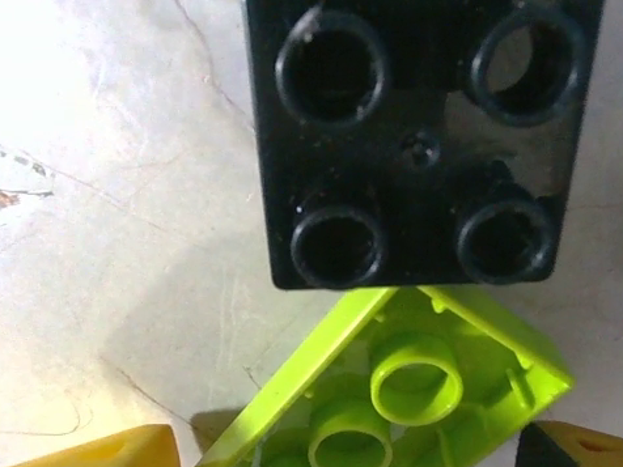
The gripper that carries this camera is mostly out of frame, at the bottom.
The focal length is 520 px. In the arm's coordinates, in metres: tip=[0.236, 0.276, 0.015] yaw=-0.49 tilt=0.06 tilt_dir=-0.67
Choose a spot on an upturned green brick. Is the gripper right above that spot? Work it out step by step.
Upturned green brick: at (386, 428)
Where the gripper would land: (349, 452)
Offset right in the image ≈ 0.005 m
Offset up in the image ≈ 0.015 m
Image right, in the arm's axes = (cos(yaw), sin(yaw)) = (cos(-0.49), sin(-0.49)) = (0.882, -0.471)
Image up, in the arm's axes = (-sin(yaw), cos(yaw)) = (0.471, 0.882)
Move = offset right * image right + offset up * image up = 0.005 * (0.882, -0.471) + 0.015 * (0.471, 0.882) = (0.011, 0.011) m
Target = tip + move = (0.236, 0.276) + (0.011, 0.011) = (0.247, 0.287) m
Distance to move = sqrt(0.011^2 + 0.011^2) = 0.016 m
Lined up (within 0.02 m)? 0.016 < 0.02, so yes
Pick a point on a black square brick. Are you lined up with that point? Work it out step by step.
Black square brick: at (424, 126)
Where the gripper would land: (349, 452)
Offset right in the image ≈ 0.006 m
Offset up in the image ≈ 0.063 m
Image right, in the arm's axes = (cos(yaw), sin(yaw)) = (cos(-0.49), sin(-0.49)) = (0.882, -0.471)
Image up, in the arm's axes = (-sin(yaw), cos(yaw)) = (0.471, 0.882)
Move = offset right * image right + offset up * image up = 0.006 * (0.882, -0.471) + 0.063 * (0.471, 0.882) = (0.035, 0.053) m
Target = tip + move = (0.236, 0.276) + (0.035, 0.053) = (0.271, 0.329) m
Distance to move = sqrt(0.035^2 + 0.053^2) = 0.064 m
Lined up (within 0.02 m)? 0.064 >= 0.02, so no
